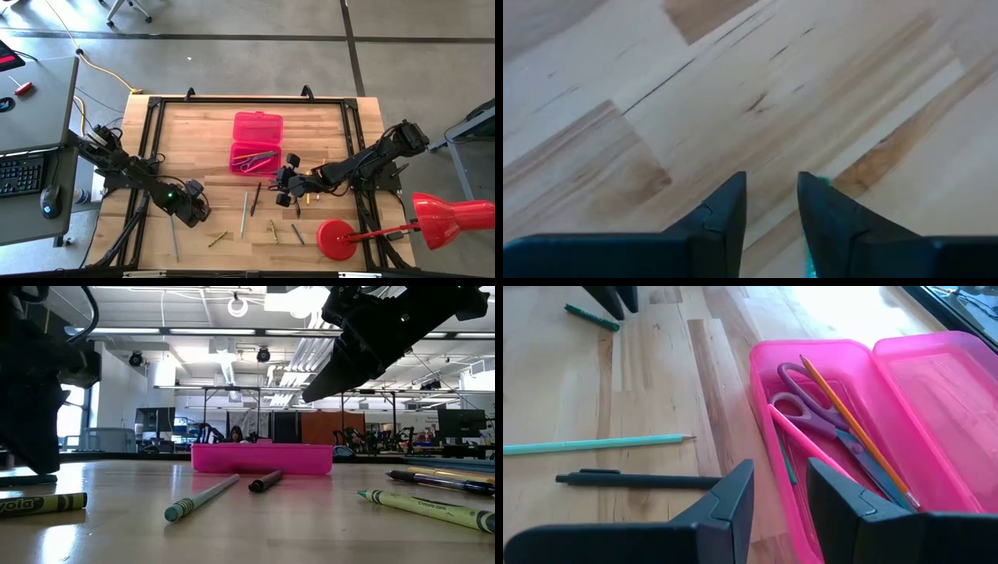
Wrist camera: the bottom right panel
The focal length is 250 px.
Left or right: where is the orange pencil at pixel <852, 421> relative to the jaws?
right
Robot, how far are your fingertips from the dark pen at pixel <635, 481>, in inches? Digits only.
5.3
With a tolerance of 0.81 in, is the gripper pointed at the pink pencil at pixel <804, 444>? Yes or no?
No
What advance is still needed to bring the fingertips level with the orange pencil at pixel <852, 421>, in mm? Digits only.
136
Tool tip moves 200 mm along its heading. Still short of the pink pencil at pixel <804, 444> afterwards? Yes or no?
No
